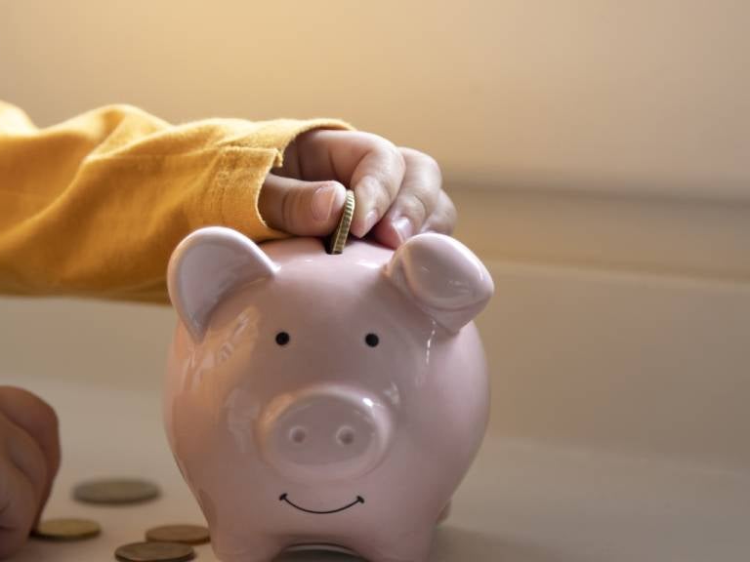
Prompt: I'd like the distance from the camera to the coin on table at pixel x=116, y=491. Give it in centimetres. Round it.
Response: 65 centimetres

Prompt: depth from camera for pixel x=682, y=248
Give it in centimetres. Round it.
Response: 70 centimetres

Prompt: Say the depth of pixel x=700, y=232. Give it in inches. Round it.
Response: 27 inches

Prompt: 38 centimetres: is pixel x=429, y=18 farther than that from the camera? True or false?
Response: True

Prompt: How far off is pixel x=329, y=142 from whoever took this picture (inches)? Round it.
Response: 23 inches

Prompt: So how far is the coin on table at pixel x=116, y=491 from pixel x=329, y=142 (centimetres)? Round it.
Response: 14 centimetres

